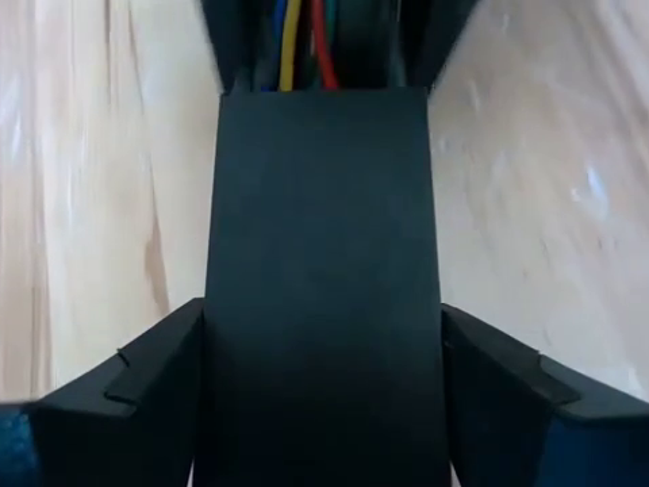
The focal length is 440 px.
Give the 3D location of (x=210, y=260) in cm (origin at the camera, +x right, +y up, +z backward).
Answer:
(-2.4, -0.3, -8.8)

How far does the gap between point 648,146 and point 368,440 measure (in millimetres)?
130

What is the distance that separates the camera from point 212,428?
0.257 ft

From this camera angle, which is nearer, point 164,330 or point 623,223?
point 164,330

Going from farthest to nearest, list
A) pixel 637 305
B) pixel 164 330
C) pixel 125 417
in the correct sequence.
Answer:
pixel 637 305, pixel 164 330, pixel 125 417

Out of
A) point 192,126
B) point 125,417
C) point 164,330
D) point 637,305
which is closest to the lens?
point 125,417

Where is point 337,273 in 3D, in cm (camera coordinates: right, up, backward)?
(0.2, -0.6, -8.7)

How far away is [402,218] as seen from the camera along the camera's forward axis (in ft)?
0.297

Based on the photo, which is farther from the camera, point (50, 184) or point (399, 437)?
point (50, 184)

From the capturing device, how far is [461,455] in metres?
0.085

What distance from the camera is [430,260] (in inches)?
3.48

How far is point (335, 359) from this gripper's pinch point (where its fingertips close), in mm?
28

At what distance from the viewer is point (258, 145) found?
0.316 feet

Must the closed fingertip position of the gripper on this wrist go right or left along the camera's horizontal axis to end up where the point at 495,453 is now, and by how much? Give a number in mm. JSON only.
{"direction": "right", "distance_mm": 29}

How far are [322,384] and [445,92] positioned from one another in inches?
4.43

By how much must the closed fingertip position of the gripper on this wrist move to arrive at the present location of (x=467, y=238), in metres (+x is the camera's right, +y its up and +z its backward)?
(0.044, 0.019, -0.028)

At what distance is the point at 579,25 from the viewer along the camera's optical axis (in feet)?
0.514

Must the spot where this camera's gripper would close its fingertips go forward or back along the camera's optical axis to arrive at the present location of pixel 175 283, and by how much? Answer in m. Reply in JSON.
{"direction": "forward", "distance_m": 0.027}

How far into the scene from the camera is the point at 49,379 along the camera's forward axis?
0.130m

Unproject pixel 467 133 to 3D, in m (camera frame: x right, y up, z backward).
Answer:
(0.046, 0.036, -0.147)

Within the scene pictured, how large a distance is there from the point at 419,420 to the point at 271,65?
9.2cm

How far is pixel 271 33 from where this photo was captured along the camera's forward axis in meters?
0.117

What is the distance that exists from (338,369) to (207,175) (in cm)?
9.1

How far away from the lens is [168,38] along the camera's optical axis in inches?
6.42

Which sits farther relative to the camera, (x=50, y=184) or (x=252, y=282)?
(x=50, y=184)

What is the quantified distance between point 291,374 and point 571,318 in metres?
0.091

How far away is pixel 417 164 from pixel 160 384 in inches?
2.59
